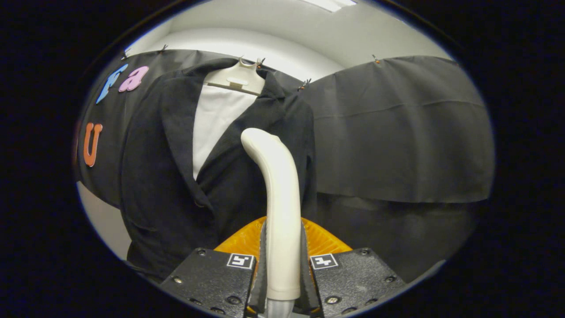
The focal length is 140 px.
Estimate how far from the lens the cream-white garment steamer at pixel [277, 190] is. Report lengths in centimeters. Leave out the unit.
12.2
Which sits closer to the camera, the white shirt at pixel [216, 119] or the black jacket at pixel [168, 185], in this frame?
black jacket
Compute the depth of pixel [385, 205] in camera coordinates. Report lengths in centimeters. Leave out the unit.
36.9
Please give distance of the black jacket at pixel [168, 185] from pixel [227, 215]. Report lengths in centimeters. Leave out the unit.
10.7
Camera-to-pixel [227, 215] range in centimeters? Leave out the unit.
19.1
